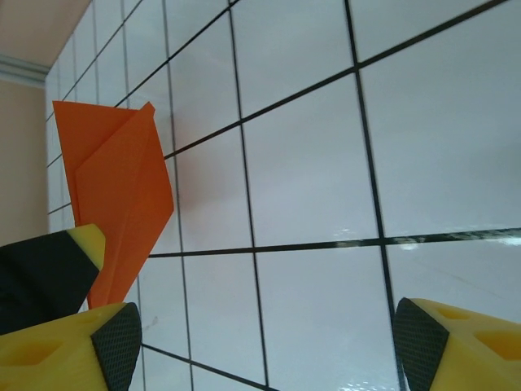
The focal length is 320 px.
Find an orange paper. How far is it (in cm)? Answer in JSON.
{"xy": [116, 174], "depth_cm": 25.2}
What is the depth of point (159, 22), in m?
0.346
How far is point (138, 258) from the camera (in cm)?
26.7
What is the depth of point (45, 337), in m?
0.070
